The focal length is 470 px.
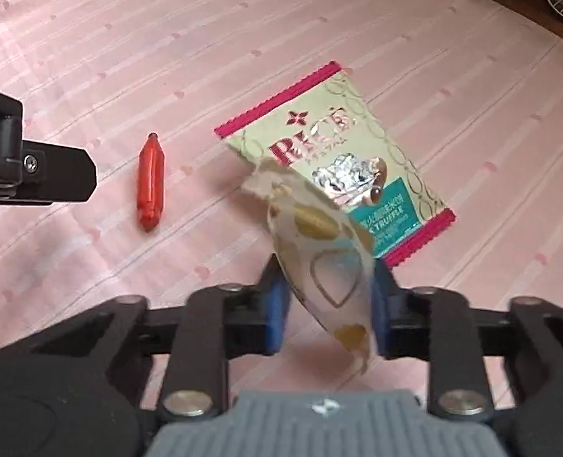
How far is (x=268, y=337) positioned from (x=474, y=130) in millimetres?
163

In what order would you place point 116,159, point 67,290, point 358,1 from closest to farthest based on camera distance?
point 67,290 < point 116,159 < point 358,1

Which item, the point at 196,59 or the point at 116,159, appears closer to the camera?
the point at 116,159

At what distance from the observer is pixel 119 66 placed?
241 millimetres

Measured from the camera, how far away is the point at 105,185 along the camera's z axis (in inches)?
7.91

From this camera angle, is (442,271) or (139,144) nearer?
(442,271)

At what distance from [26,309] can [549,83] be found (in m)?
0.285

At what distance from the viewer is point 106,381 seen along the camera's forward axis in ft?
0.211

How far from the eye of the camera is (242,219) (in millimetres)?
190

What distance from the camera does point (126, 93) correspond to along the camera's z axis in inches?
9.08

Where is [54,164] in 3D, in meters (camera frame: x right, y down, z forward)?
(-0.065, -0.016, 0.123)

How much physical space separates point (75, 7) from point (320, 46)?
0.579 feet

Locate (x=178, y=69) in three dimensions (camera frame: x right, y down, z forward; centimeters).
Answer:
(-5.6, -8.3, 23.8)

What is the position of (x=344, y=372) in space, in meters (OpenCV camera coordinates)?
(0.020, 0.050, 0.156)

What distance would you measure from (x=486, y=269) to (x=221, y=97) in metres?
0.147

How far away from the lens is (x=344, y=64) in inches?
9.28

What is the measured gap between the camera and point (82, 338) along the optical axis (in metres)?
0.083

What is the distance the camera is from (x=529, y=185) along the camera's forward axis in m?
0.192

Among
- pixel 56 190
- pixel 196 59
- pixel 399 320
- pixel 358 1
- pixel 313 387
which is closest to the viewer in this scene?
pixel 399 320

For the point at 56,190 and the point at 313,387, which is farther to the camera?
the point at 313,387

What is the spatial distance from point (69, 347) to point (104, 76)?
198 millimetres

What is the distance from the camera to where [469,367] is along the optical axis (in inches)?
2.63

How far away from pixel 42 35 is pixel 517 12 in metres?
0.319
